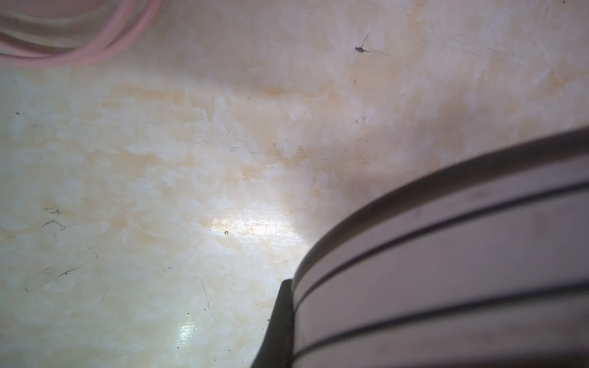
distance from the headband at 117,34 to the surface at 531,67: 37.7cm
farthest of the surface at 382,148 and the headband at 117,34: the surface at 382,148
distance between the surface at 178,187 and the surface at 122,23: 11.6cm
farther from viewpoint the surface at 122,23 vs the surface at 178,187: the surface at 178,187
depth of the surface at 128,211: 18.7cm
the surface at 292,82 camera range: 18.2cm
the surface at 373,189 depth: 22.8cm
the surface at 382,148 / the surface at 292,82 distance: 11.2cm
